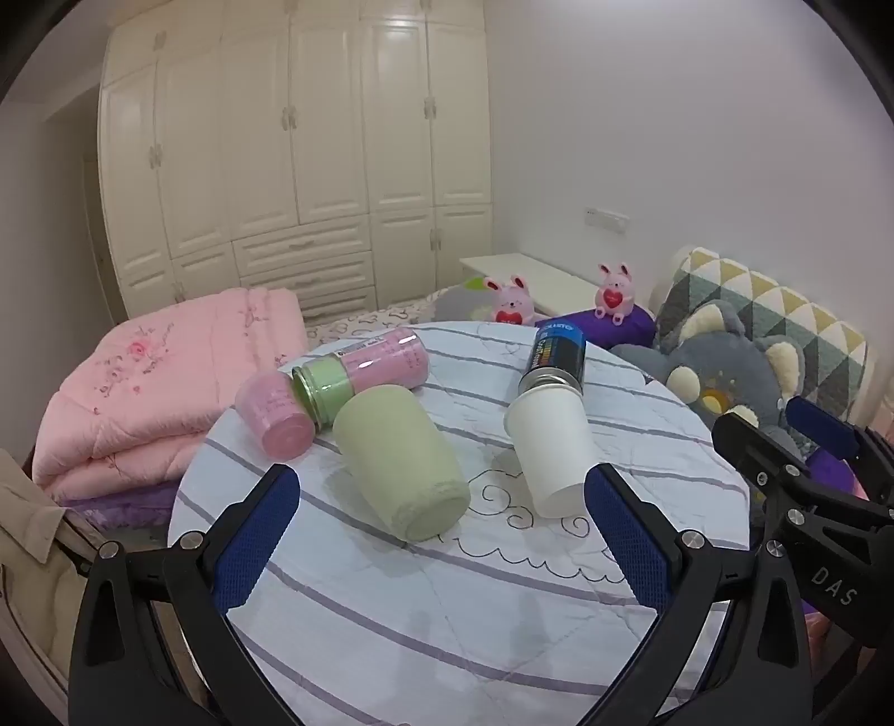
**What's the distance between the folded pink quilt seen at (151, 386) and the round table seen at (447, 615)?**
Taking depth into account, the folded pink quilt seen at (151, 386) and the round table seen at (447, 615) are 906 mm apart.

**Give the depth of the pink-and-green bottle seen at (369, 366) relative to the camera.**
Measured from the camera, the pink-and-green bottle seen at (369, 366) is 330 mm away.

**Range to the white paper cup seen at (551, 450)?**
From where the picture was taken, the white paper cup seen at (551, 450) is about 232 mm away.

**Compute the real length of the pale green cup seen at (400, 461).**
At its longest, the pale green cup seen at (400, 461) measures roughly 119 mm.

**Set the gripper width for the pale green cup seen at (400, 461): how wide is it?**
The span of the pale green cup seen at (400, 461) from edge to edge is 71 mm.

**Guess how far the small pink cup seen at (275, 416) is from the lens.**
From the viewpoint of this photo, the small pink cup seen at (275, 416) is 273 mm away.

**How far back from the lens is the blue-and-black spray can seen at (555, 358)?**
The blue-and-black spray can seen at (555, 358) lies at roughly 321 mm from the camera.

